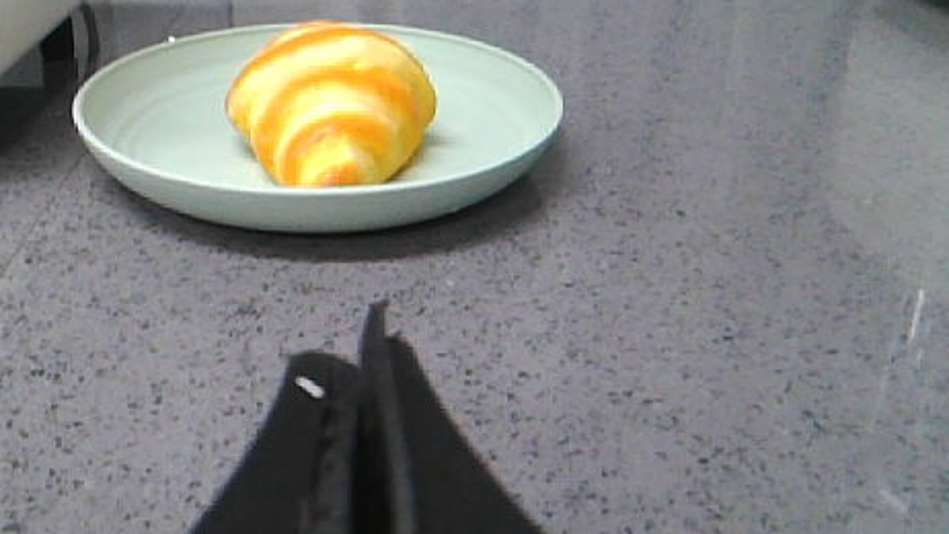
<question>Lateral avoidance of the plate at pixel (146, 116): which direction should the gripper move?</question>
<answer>right</answer>
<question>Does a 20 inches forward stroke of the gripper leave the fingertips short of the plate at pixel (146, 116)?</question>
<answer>No</answer>
